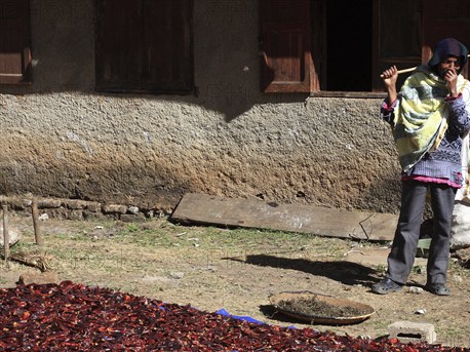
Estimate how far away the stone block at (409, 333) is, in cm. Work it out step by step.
Edges: (387, 330), (436, 333)
True span ≈ 30.6 cm
Span in pixels = √((436 − 387)² + (333 − 330)²) = 49 px
Focal length ≈ 1070 px
Depth = focal length × true span / span in pixels = 1070 × 30.6 / 49 = 668.2 cm
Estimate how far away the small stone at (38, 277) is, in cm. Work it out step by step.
Edges: (17, 279), (58, 277)
True span ≈ 29.6 cm
Span in pixels = √((58 − 17)² + (279 − 277)²) = 41 px
Depth = focal length × true span / span in pixels = 1070 × 29.6 / 41 = 772.5 cm
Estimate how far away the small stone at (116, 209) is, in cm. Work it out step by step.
Edges: (102, 208), (127, 209)
True span ≈ 26.8 cm
Span in pixels = √((127 − 102)² + (209 − 208)²) = 25 px
Depth = focal length × true span / span in pixels = 1070 × 26.8 / 25 = 1147.0 cm
